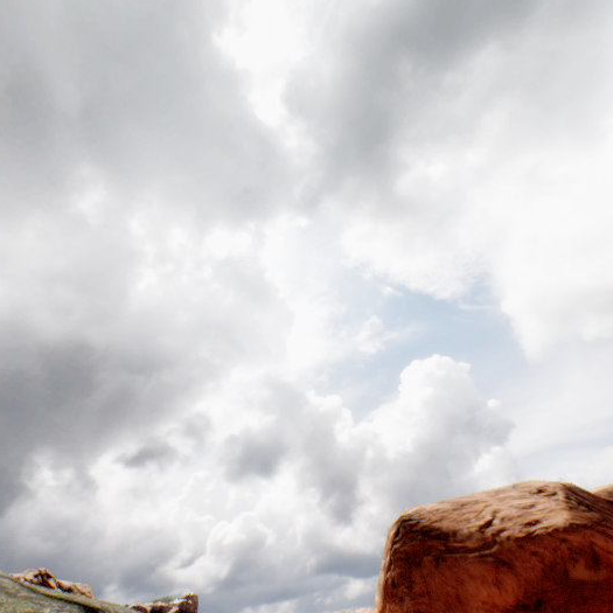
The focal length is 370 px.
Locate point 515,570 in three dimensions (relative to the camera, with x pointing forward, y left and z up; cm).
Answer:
(1456, -798, -1014)

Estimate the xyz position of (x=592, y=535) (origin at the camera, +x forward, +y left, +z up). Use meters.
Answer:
(14.83, -11.15, -8.98)

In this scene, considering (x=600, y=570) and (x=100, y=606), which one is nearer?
(x=600, y=570)

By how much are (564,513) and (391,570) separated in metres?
7.93

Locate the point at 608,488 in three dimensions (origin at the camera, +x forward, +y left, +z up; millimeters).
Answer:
(22066, -17598, -10683)

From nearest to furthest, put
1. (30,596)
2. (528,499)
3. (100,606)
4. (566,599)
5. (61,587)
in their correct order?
(566,599)
(528,499)
(30,596)
(100,606)
(61,587)

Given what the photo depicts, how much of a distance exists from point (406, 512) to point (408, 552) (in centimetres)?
237

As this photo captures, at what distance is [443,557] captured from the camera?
15897 mm

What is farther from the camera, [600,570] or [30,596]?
[30,596]

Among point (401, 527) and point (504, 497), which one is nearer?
point (401, 527)

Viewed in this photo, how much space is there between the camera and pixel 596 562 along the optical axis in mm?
14512

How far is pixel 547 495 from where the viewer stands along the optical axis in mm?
18486

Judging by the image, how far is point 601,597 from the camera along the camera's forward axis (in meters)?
14.2

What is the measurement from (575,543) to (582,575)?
1071 millimetres

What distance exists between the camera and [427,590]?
1560cm

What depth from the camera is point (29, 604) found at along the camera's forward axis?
142 feet

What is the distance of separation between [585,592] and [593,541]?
1821mm

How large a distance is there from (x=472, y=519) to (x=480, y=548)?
1.76 metres

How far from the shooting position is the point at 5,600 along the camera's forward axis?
42.0 meters

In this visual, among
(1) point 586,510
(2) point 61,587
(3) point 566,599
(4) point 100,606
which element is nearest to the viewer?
(3) point 566,599

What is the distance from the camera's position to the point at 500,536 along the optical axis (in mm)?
15816

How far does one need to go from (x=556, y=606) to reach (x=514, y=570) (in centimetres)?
185

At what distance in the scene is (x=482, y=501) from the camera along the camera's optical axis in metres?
19.0
